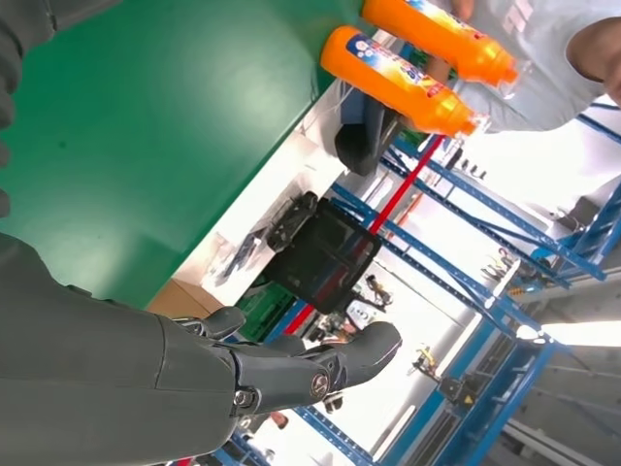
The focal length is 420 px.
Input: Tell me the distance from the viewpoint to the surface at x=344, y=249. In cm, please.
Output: 202.1 centimetres
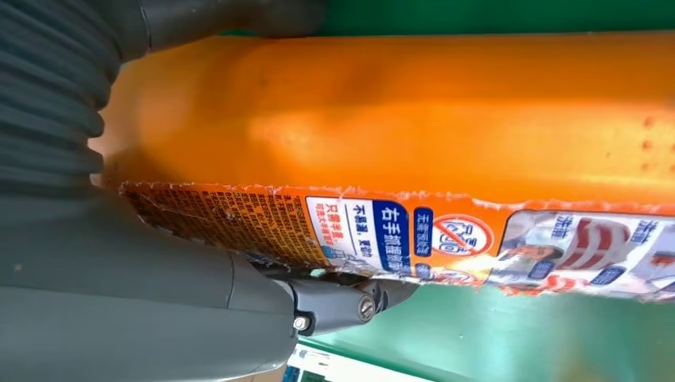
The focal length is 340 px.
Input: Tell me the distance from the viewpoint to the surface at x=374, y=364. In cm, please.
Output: 57.3 centimetres
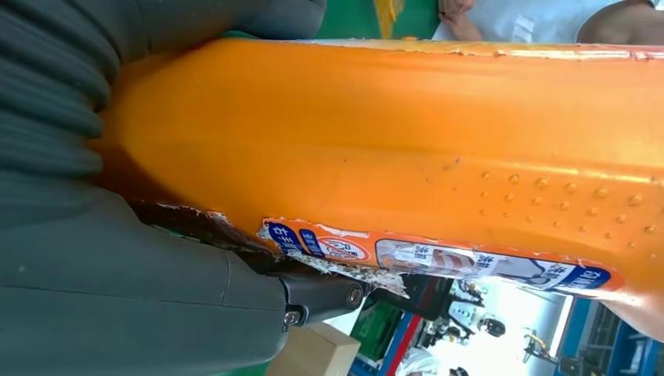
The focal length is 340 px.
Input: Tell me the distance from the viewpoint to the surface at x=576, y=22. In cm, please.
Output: 73.2 centimetres
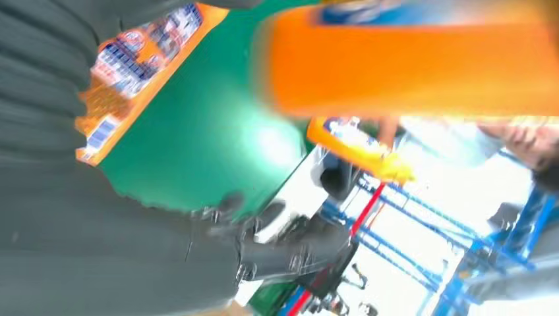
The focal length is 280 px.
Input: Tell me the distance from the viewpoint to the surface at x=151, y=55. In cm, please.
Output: 22.8 centimetres
